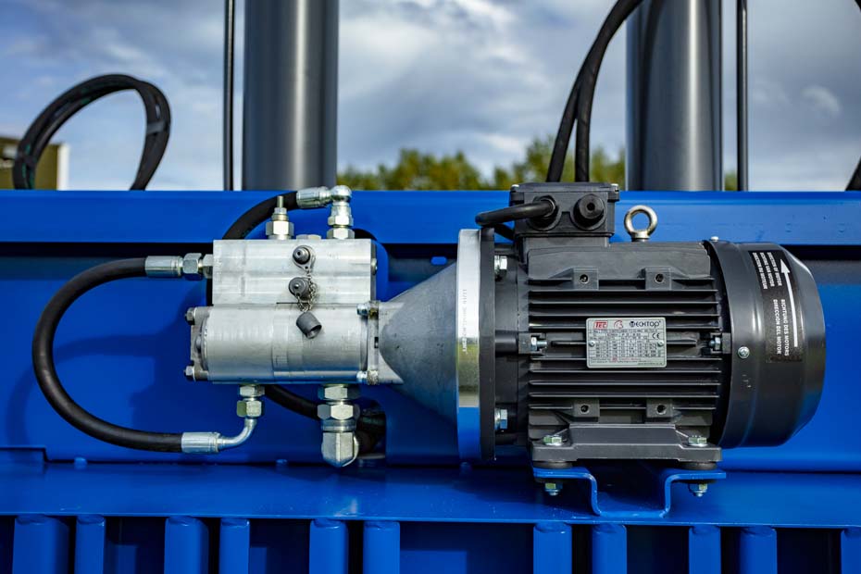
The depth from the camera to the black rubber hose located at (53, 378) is 40.2 in.
